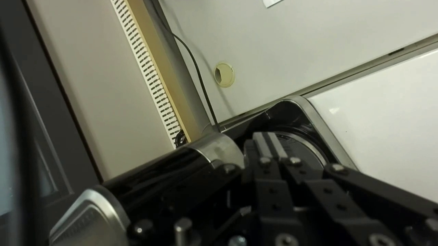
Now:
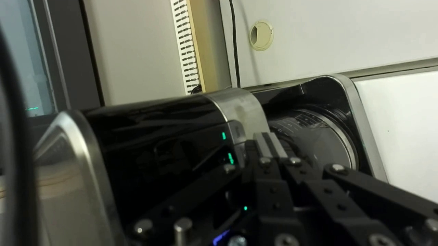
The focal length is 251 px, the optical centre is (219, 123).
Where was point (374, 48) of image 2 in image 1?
[318, 64]
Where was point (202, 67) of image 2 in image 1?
[180, 114]
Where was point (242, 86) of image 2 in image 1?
[219, 121]
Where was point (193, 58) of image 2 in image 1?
[169, 108]
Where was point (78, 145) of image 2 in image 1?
[108, 210]
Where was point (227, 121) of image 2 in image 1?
[210, 161]
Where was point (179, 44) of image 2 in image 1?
[154, 99]
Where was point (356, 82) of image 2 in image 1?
[309, 98]
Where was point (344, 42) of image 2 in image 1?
[294, 65]
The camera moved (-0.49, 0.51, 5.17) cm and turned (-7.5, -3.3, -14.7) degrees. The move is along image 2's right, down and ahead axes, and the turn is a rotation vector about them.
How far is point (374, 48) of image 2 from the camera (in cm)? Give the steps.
Match in image 1: (318, 64)
Lens distortion: small
With the camera's turn undone = (318, 64) rotated by (7.5, 3.3, 14.7) degrees = (356, 57)
Disparity in x = 356 - 374 = -18 px
Pixels from centre = 356 - 219 = 137 px
Depth = (focal length · move right - pixels from centre · move ahead) / disparity = (251 · (-0.49) - 137 · 5.17) / (-18) = (-122.99 - 708.29) / (-18) = -831.28 / (-18) = 46.2 cm
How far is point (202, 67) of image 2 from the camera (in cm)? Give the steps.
Match in image 1: (180, 114)
Lens distortion: small
With the camera's turn undone = (180, 114) rotated by (7.5, 3.3, 14.7) degrees = (202, 73)
Disparity in y = 73 - 67 = 6 px, too small to triangulate
Depth by eye ≈ 58.9 cm
